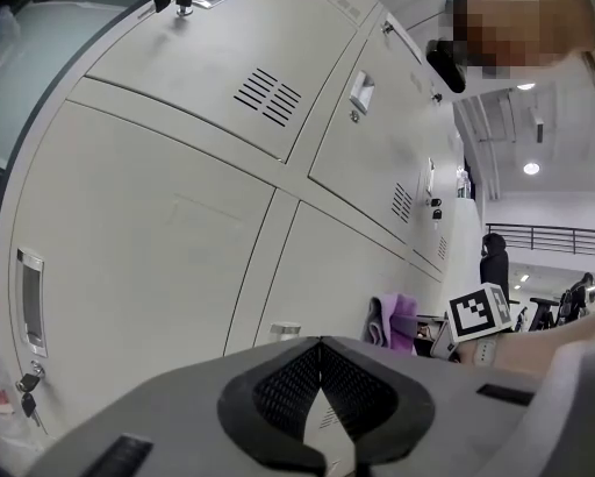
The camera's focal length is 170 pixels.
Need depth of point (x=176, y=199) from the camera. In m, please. 0.144 m
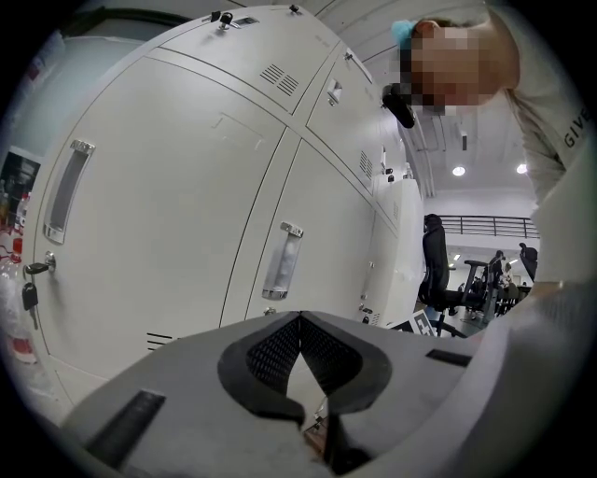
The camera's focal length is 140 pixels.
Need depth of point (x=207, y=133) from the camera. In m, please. 0.123 m
